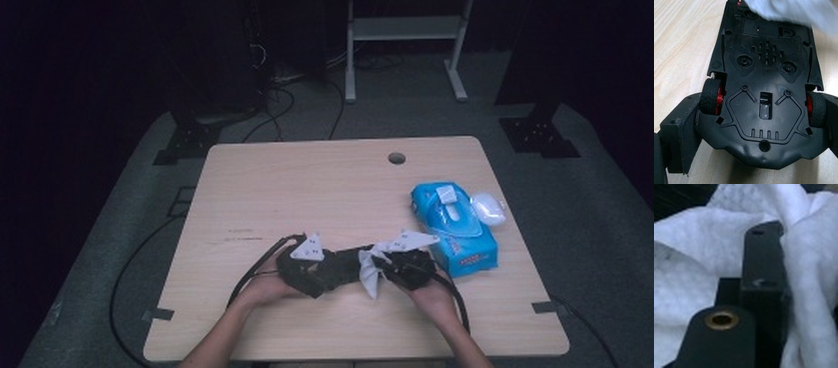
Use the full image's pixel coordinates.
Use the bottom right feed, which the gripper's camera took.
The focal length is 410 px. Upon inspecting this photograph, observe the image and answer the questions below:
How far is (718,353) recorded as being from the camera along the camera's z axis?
2.49 inches

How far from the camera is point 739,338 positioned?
0.07 meters

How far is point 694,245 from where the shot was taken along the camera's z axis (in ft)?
0.32

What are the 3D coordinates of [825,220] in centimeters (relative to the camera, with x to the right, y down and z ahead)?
(1.8, -1.3, 9.1)

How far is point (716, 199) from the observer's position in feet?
0.41

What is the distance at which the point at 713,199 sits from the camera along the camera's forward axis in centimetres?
12.7

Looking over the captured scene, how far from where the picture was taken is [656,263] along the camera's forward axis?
99 mm

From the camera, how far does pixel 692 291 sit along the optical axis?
99mm

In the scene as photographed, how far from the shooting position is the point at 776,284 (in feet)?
0.25

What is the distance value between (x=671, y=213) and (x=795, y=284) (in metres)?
0.07

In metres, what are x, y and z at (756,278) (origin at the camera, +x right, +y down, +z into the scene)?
(0.002, 0.000, 0.077)
